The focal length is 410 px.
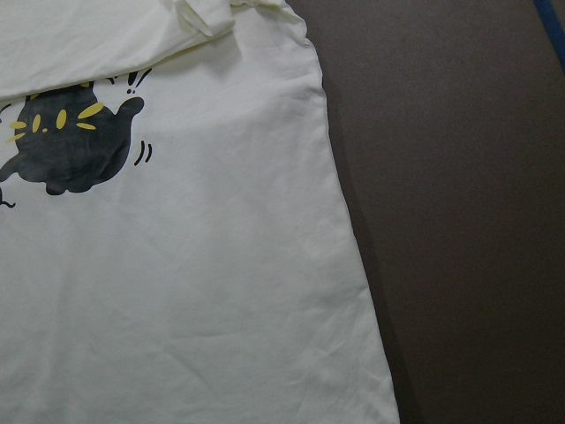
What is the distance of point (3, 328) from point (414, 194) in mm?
359

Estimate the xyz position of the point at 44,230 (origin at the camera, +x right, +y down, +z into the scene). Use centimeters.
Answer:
(-21.1, 1.7, 36.0)

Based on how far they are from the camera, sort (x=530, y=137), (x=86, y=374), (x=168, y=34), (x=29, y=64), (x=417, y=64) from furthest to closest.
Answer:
1. (x=29, y=64)
2. (x=168, y=34)
3. (x=86, y=374)
4. (x=417, y=64)
5. (x=530, y=137)

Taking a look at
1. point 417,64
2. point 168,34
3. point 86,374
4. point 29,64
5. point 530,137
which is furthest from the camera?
point 29,64

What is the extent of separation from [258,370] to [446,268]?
14.4 cm

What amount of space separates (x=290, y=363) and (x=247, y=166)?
148 mm

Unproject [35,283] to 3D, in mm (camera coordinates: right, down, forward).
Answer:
(-214, 63, 352)

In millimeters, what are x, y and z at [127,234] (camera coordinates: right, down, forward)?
(-128, 20, 336)

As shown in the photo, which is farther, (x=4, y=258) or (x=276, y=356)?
(x=4, y=258)

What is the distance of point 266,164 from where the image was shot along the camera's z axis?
0.314 metres

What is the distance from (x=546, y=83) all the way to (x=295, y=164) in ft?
0.582

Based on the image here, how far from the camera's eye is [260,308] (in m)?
0.291

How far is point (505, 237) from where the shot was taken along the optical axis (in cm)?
25.7

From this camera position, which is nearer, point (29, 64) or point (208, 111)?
point (208, 111)

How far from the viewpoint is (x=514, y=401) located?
238 mm

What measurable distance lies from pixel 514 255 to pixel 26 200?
399 millimetres

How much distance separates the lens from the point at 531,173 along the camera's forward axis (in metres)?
0.261

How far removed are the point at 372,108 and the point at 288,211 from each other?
9.8 cm

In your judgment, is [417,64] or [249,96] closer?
[417,64]

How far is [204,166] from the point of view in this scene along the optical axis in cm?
32.8

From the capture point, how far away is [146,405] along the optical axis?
30.1 centimetres

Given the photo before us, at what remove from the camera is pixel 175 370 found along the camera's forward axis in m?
0.300

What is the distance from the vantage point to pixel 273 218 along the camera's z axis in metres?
0.303
